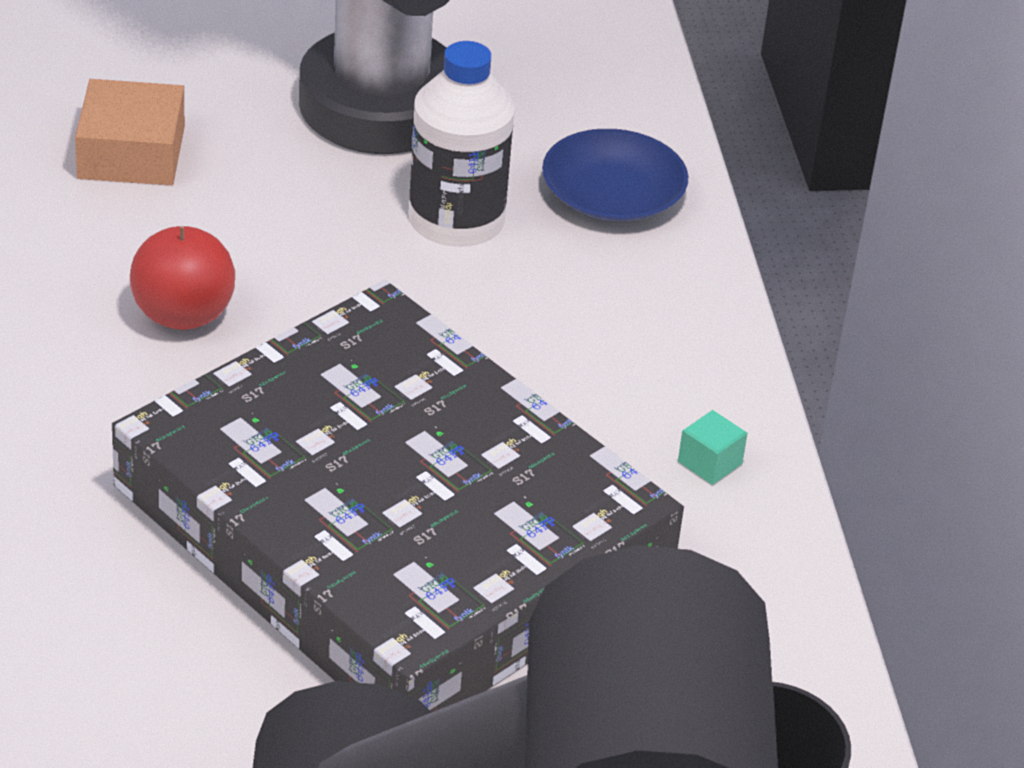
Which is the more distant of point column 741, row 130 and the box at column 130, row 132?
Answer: The more distant is point column 741, row 130.
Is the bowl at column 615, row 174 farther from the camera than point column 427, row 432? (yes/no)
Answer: yes
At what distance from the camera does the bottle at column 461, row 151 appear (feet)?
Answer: It's 5.8 feet away.
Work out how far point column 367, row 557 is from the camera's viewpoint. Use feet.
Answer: I'd estimate 5.0 feet.
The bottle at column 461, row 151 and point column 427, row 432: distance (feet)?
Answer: I get 0.8 feet.
